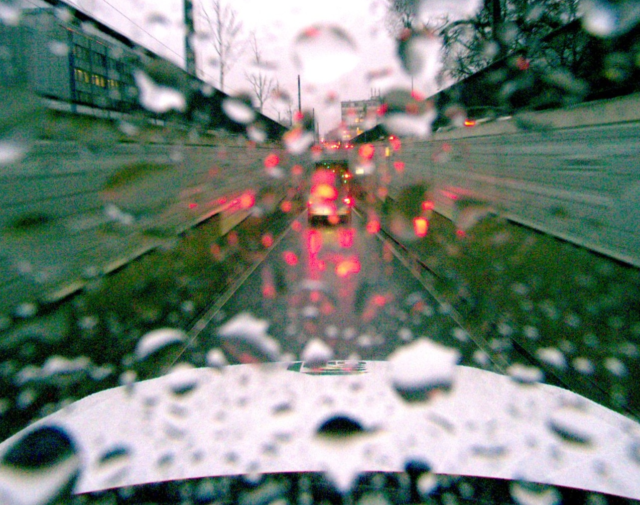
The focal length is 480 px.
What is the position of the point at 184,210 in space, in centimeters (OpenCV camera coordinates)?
(-201, -64, 709)

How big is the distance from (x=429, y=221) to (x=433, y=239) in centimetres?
86

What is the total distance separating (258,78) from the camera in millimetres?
26096

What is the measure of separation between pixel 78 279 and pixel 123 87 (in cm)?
256

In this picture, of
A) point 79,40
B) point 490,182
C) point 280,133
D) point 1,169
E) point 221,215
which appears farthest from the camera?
point 280,133

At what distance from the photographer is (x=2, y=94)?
334cm

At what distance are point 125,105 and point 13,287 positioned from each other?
2.85 metres

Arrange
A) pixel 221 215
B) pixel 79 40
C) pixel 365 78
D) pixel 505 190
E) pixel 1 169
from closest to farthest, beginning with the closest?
pixel 1 169
pixel 79 40
pixel 505 190
pixel 221 215
pixel 365 78

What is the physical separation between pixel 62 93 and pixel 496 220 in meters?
6.33

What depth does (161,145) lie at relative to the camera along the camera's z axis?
20.2 ft

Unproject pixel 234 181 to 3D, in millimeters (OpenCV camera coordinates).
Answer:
(-1948, -1623, 10826)

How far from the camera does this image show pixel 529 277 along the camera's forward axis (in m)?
6.72

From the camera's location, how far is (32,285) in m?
3.52

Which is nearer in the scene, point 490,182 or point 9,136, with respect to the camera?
point 9,136

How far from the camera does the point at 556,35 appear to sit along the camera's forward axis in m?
5.72

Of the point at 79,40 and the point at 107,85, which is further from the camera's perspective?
the point at 107,85

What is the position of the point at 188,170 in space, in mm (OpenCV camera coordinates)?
(-2016, -1257, 7251)

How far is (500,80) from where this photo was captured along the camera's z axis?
7.70 meters

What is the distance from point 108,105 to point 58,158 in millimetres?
1515

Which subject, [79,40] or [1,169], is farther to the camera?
[79,40]

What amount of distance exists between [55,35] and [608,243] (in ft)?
18.1

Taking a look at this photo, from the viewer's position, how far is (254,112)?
1528 cm

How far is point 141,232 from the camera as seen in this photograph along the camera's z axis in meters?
5.52
